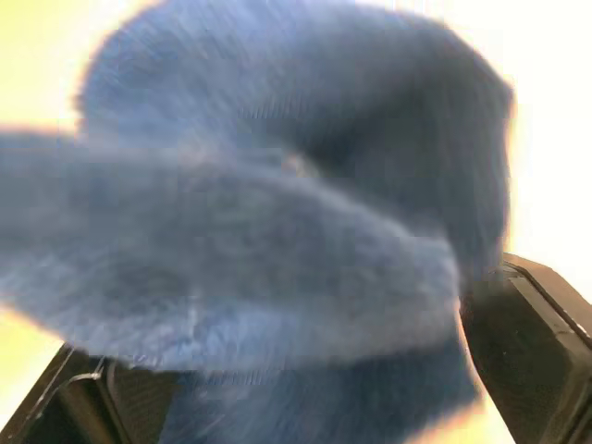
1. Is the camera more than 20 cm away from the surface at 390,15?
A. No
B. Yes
A
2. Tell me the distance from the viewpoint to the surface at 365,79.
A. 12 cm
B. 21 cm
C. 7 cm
C
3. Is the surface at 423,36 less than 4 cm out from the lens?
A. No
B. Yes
A
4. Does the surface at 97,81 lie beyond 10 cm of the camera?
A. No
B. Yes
A
